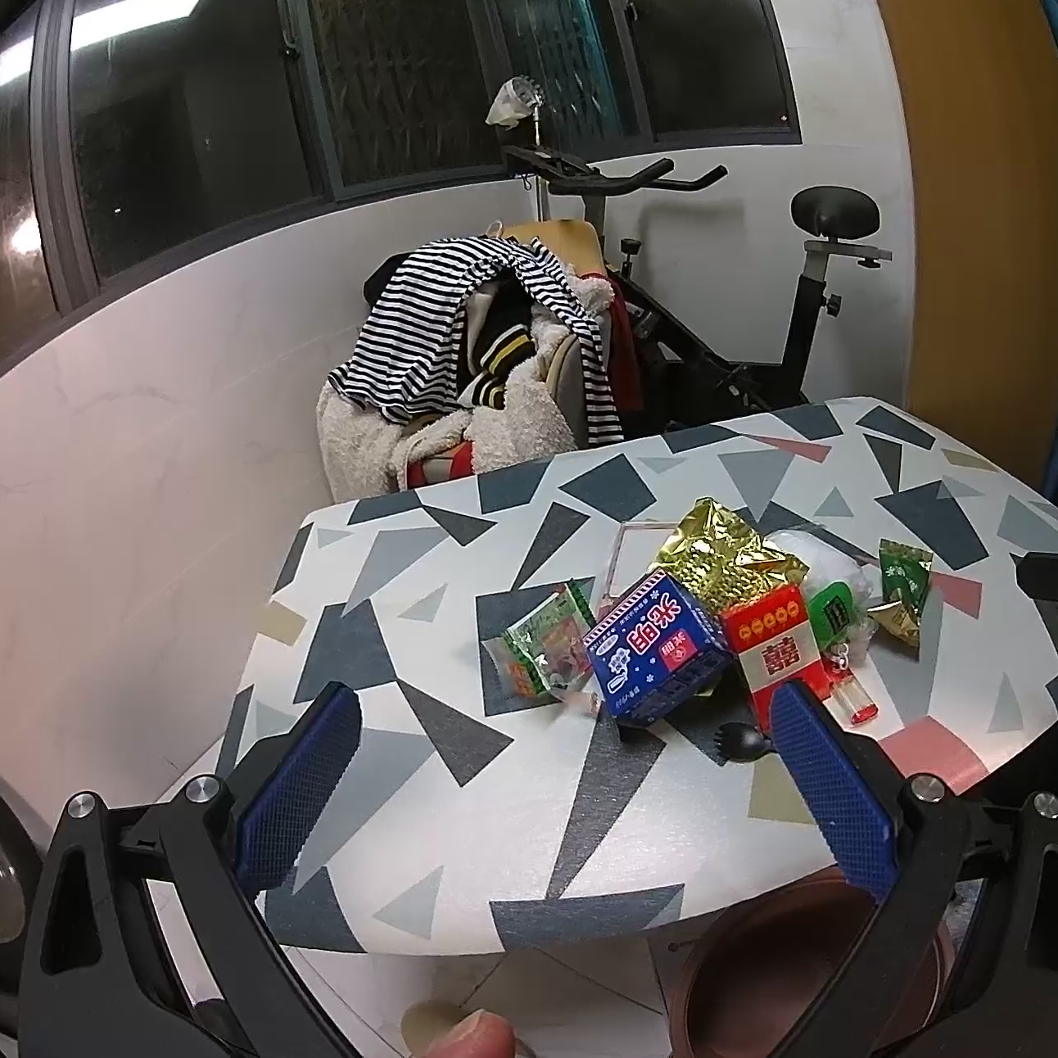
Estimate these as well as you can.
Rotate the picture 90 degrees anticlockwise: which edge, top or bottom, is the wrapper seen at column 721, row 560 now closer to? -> top
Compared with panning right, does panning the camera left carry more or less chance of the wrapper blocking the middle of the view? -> less
